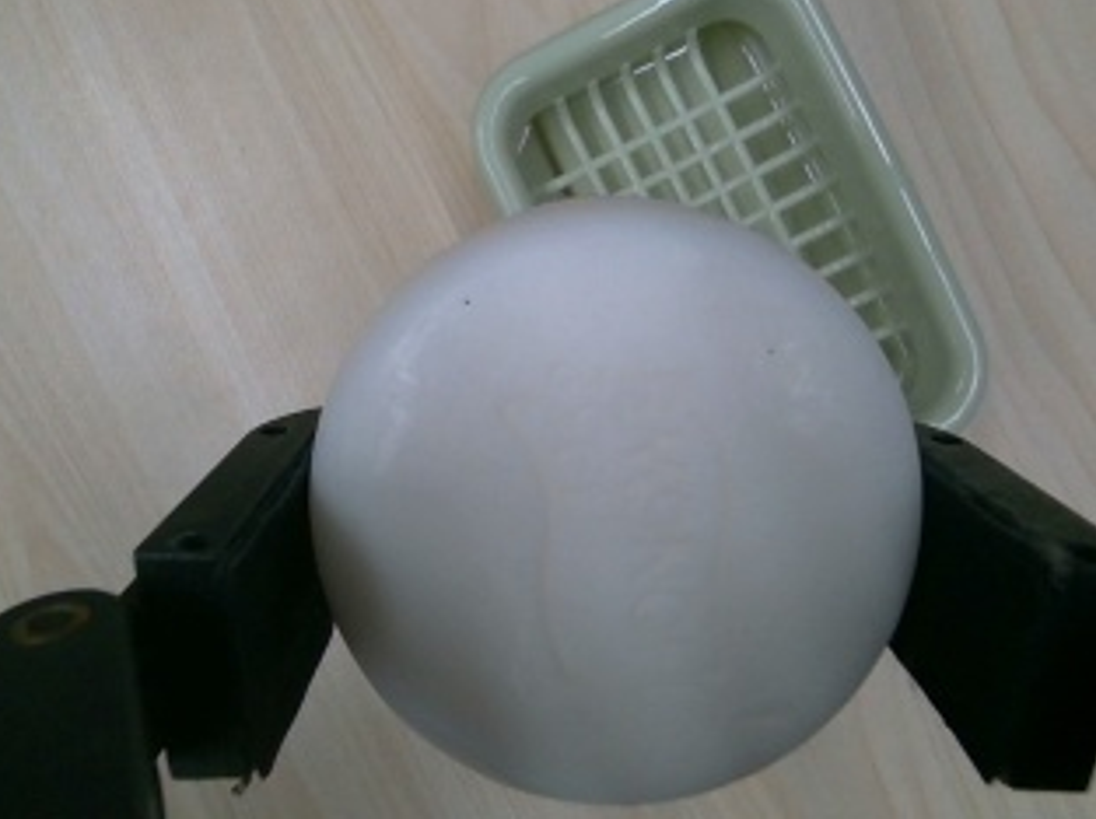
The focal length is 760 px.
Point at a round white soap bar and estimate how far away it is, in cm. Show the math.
Pixel: (618, 477)
Edge pixels: (405, 291), (831, 717)
Apparent size = √((831 - 405)² + (717 - 291)²) = 602 px
Real size ≈ 6.0 cm
Distance = focal length × real size / apparent size = 760 × 6.0 / 602 = 7.6 cm
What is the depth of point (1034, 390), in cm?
20.4
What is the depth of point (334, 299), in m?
0.21
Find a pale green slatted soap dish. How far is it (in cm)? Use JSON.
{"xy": [688, 103], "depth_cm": 18.5}
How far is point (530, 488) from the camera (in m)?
0.07
